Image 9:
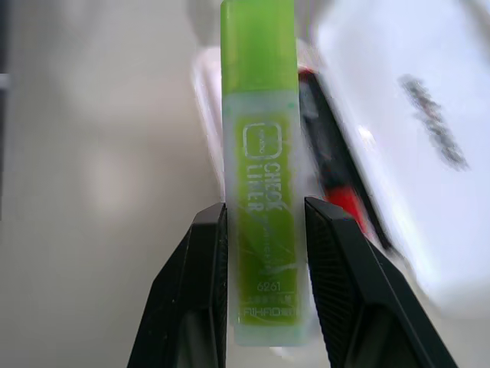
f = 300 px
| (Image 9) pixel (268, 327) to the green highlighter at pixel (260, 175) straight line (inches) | 1.8 |
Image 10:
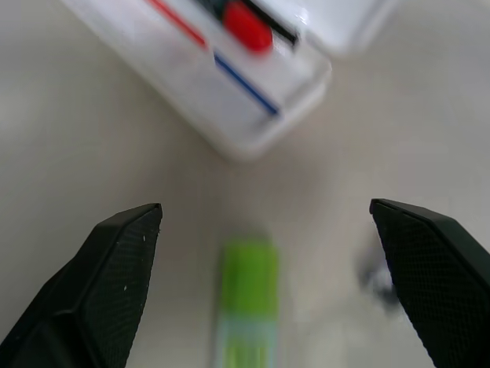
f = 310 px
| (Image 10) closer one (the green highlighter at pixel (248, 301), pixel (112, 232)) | pixel (112, 232) |
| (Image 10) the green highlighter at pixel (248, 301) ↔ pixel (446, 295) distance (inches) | 3.7 |
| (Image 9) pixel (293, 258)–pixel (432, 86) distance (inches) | 5.4 |
